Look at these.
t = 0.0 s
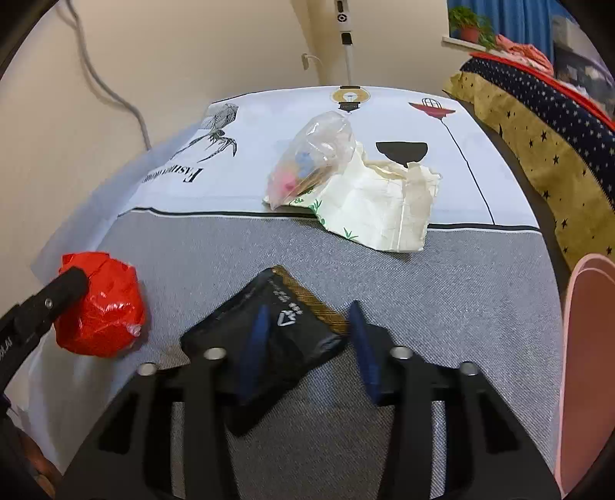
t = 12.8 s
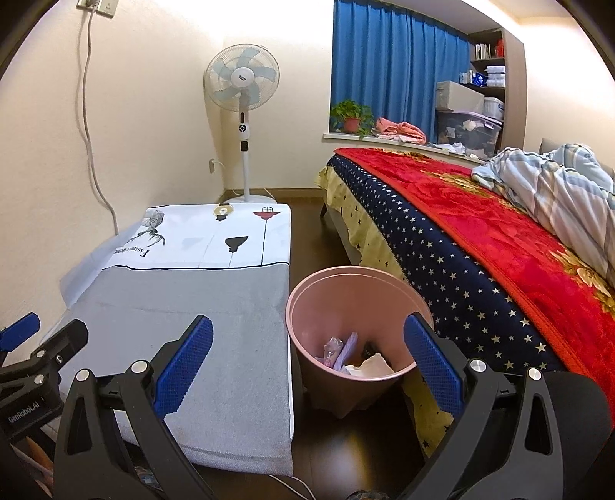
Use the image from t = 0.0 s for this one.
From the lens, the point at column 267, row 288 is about 13.3 centimetres away.
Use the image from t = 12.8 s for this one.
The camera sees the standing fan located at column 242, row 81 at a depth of 100.7 centimetres.
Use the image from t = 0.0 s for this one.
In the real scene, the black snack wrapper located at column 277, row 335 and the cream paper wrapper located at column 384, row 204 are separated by 12.0 centimetres, point to point.
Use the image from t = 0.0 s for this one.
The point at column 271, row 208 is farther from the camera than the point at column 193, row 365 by 11.0 centimetres.
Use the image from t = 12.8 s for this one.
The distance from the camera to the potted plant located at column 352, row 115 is 163.7 centimetres.
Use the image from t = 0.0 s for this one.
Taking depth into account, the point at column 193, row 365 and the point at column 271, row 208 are 13.2 centimetres apart.
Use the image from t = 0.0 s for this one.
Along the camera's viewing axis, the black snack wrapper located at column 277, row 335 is 11.3 centimetres out.
